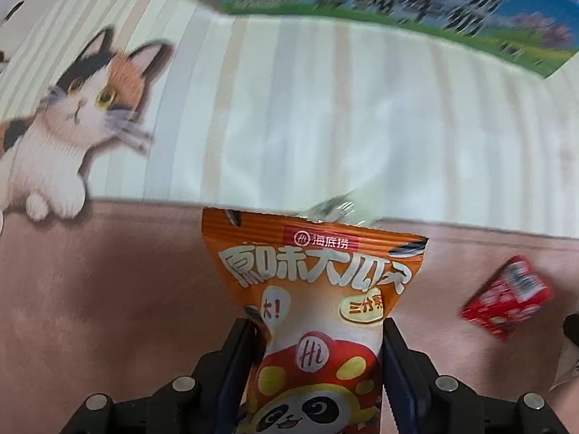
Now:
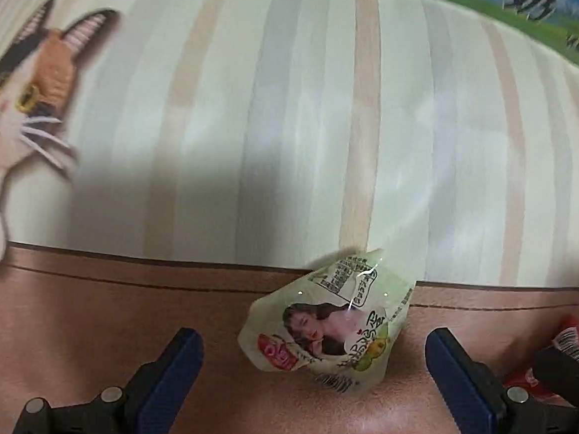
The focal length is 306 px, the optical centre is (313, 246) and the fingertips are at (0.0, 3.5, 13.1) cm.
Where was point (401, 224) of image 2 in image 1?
[366, 188]
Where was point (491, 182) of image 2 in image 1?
[430, 155]
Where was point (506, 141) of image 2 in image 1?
[442, 125]
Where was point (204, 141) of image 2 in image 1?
[239, 132]
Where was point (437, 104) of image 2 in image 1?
[391, 103]
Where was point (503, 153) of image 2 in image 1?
[439, 133]
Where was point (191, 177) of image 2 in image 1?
[231, 155]
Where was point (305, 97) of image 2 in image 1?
[303, 102]
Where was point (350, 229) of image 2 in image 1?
[333, 191]
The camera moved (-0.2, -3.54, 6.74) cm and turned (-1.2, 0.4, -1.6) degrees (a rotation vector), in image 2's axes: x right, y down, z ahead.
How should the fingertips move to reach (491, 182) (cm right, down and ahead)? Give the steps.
Match in image 1: (430, 155)
Lens distortion: too large to triangulate
Depth by eye ~ 12.2 cm
Right of the camera ~ 8.2 cm
Down from the camera ~ -3.0 cm
From the fingertips = (right, down, depth) - fingertips = (8.2, -3.0, 12.2) - (0.0, 3.5, 13.1) = (8.2, -6.5, -0.9) cm
Between the fingers? no
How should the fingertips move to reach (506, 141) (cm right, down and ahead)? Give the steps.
Match in image 1: (442, 125)
Lens distortion: too large to triangulate
Depth by eye ~ 12.2 cm
Right of the camera ~ 9.5 cm
Down from the camera ~ -5.2 cm
From the fingertips = (right, down, depth) - fingertips = (9.5, -5.2, 12.2) - (0.0, 3.5, 13.1) = (9.5, -8.7, -0.9) cm
Between the fingers? no
